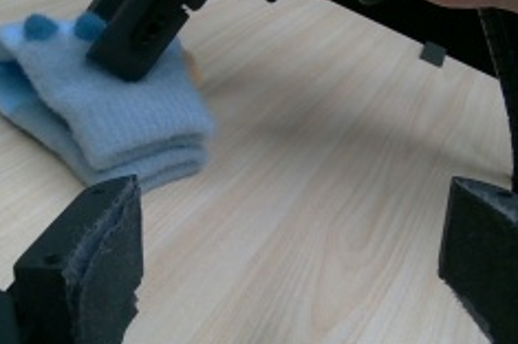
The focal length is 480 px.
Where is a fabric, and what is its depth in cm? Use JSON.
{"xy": [122, 129], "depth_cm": 19.5}
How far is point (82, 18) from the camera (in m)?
0.21
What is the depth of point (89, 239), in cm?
7.6
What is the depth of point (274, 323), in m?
0.18
